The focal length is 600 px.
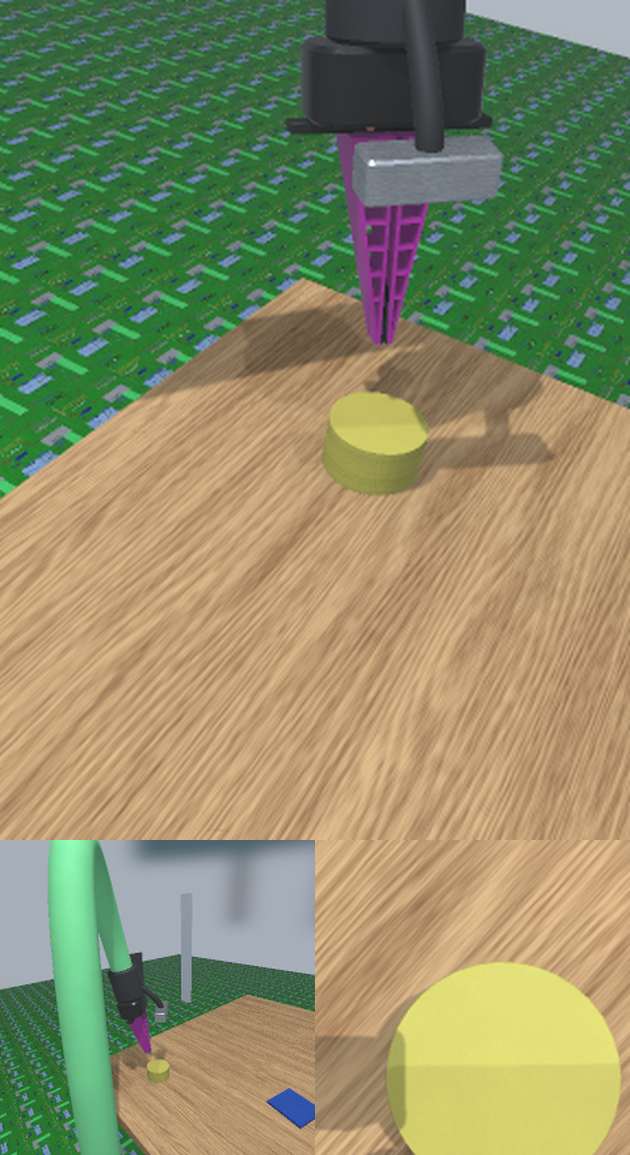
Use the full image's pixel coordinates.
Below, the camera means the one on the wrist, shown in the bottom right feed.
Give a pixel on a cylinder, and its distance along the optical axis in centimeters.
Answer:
(502, 1078), 15.4 centimeters

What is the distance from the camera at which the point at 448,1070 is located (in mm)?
156

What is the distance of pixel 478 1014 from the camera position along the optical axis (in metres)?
0.15

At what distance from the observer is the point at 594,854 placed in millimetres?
185

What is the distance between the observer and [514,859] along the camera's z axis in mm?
188
